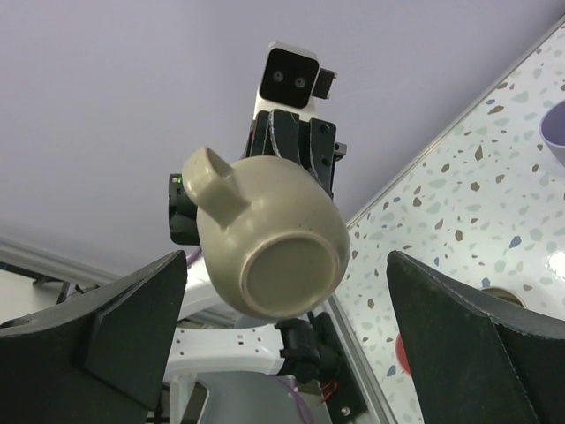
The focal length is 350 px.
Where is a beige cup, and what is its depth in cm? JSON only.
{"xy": [274, 231], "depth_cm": 11.9}
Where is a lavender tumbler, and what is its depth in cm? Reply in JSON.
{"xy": [552, 127], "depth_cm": 45.0}
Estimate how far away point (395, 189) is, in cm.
71.8
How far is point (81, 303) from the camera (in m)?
0.089
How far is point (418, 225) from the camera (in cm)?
64.2
